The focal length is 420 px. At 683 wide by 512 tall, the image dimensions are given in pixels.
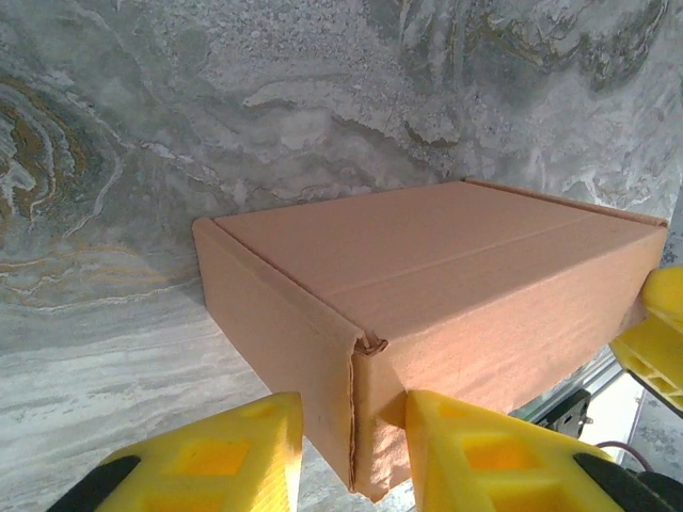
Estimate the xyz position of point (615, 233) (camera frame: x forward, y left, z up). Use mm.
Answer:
(150, -97, 9)

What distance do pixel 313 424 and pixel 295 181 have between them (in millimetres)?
103

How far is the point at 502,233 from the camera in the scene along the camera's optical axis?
147 millimetres

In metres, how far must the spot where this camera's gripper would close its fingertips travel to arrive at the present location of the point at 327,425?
0.009

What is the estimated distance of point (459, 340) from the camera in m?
0.10

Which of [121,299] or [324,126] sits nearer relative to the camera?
[121,299]

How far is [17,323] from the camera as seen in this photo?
133 mm

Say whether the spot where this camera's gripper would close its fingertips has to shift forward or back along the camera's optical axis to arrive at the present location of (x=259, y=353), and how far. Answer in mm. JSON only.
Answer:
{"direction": "forward", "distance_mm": 36}

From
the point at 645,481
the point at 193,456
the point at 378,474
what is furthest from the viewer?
the point at 645,481

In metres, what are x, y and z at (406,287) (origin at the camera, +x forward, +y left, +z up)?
(0.107, -0.015, -0.008)

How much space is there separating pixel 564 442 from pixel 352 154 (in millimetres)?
147

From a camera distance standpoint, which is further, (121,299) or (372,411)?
(121,299)

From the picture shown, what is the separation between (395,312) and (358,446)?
0.03 m

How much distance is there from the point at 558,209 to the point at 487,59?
95 millimetres

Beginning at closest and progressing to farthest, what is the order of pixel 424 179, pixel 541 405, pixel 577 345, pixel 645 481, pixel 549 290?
pixel 549 290, pixel 577 345, pixel 424 179, pixel 645 481, pixel 541 405

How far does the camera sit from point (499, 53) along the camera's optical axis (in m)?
0.22

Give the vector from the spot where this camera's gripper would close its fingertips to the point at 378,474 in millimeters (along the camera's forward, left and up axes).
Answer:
(3, -6, -15)

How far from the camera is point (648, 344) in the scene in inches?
7.35

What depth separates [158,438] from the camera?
2.73 inches

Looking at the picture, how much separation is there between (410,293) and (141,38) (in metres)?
0.11

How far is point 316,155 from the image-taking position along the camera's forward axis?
0.582 feet

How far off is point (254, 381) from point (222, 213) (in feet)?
0.27

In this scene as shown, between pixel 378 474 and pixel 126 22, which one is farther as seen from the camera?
pixel 126 22

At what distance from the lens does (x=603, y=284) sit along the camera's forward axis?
0.14 metres

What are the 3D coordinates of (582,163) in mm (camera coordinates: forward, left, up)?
(308, -174, 69)

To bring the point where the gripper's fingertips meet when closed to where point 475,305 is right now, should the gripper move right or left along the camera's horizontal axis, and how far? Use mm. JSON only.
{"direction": "right", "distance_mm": 29}

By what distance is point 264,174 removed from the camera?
0.17 meters
